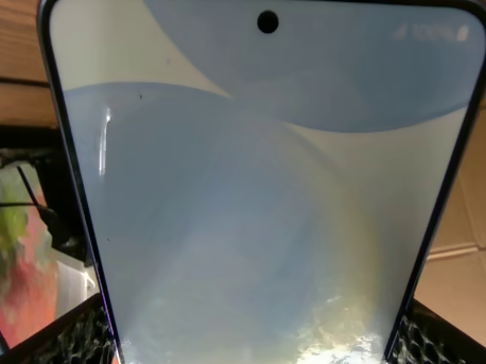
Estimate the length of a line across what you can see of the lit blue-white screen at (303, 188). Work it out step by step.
Real size ≈ 7.4 cm
Endpoints: (75, 188), (450, 188)
Apparent size = 450 - 75 = 375 px
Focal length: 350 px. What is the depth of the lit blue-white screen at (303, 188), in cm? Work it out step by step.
Distance = focal length × real size / apparent size = 350 × 7.4 / 375 = 6.9 cm
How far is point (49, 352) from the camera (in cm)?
6.4
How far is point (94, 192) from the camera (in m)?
0.069
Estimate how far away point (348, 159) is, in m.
0.064
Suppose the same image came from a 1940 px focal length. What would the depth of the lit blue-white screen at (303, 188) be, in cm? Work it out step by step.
Distance = focal length × real size / apparent size = 1940 × 7.4 / 375 = 38.3 cm
